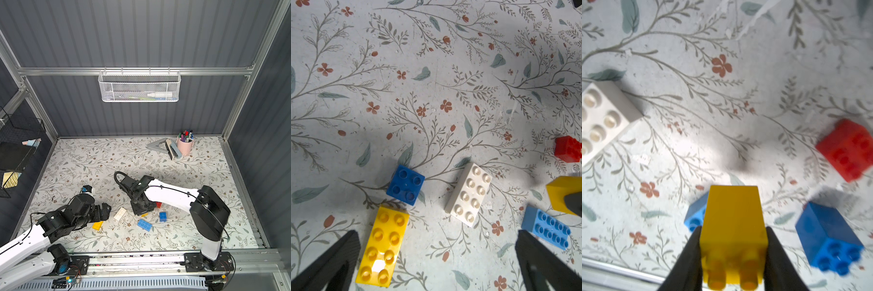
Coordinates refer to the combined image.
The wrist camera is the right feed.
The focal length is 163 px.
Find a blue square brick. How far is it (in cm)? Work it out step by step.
Pixel: (828, 237)
Edge pixels: (805, 254), (847, 223)
Size in pixels = √((847 − 805)² + (254 − 223)²) = 52 px
True size ≈ 4.4 cm
Distance from the camera = focal length × true size ÷ size in pixels = 163 × 4.4 ÷ 52 = 13.8 cm
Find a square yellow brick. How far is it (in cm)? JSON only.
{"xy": [734, 226], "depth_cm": 8.1}
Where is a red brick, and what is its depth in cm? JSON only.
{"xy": [850, 150], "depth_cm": 11.9}
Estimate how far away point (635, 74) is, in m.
0.120
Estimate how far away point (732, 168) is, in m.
0.146
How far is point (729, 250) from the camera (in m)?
0.074
